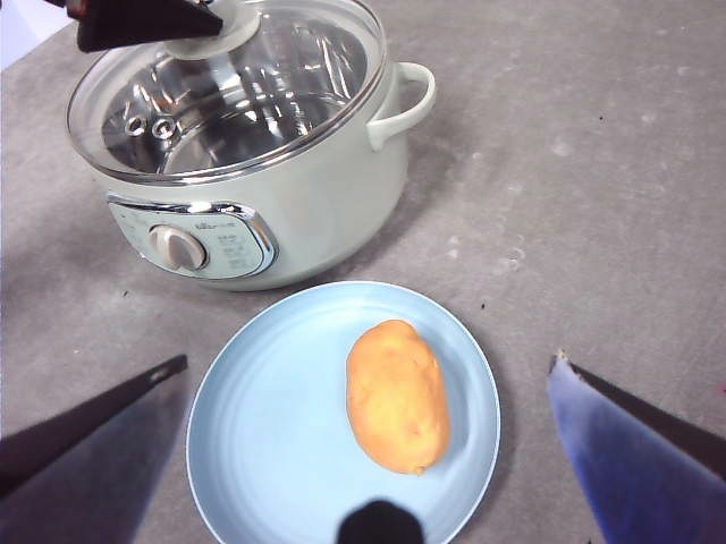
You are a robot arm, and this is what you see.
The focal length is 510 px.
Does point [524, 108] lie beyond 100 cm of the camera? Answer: Nope
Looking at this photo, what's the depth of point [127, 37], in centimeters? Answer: 34.5 cm
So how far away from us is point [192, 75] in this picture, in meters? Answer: 0.456 m
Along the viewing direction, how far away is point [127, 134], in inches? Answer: 15.8 in
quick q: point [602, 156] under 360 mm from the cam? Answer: Nope
